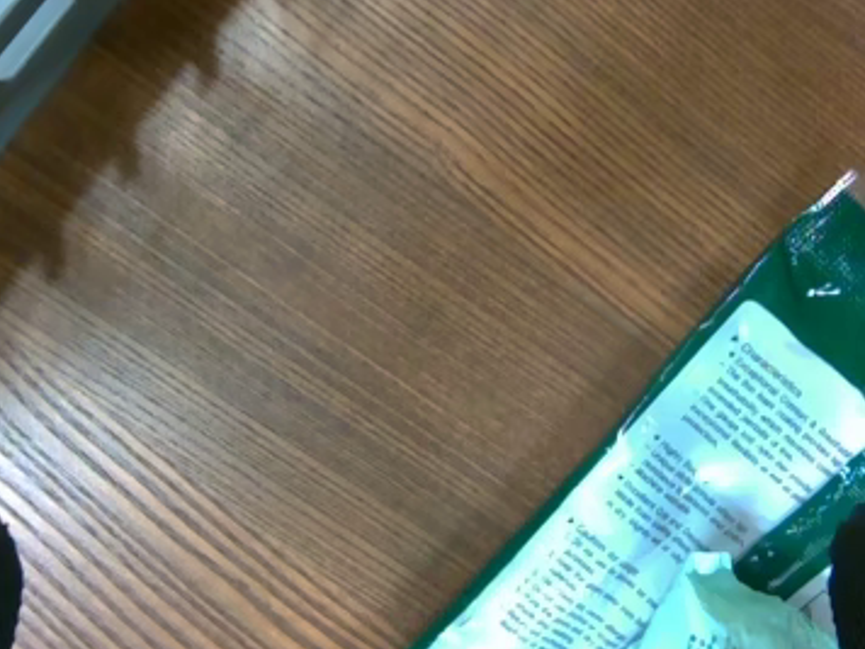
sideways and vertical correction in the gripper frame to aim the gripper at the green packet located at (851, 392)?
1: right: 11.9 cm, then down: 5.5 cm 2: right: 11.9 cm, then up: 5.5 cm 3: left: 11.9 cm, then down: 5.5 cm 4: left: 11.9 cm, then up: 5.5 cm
1

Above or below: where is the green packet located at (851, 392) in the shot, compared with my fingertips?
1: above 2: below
1

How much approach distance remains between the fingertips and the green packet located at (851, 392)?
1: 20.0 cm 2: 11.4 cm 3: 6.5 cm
2

